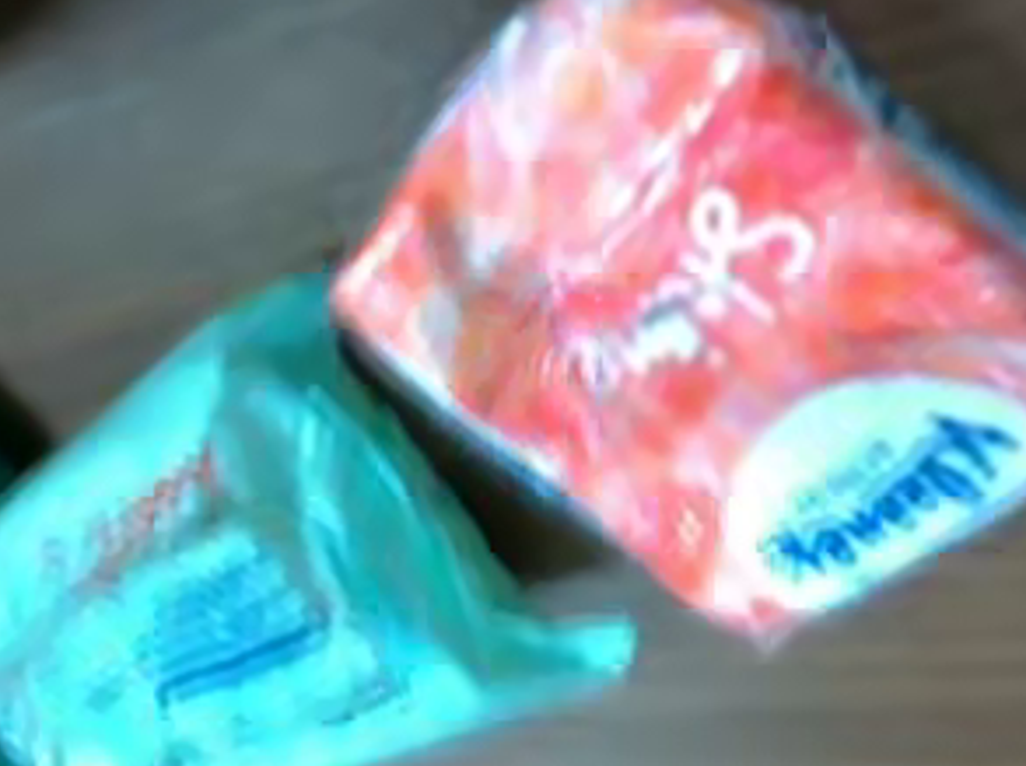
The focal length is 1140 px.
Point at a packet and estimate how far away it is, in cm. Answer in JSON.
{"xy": [723, 302], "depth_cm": 12.0}
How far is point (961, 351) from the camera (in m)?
0.112
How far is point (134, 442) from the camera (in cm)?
17.1
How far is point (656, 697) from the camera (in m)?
0.189
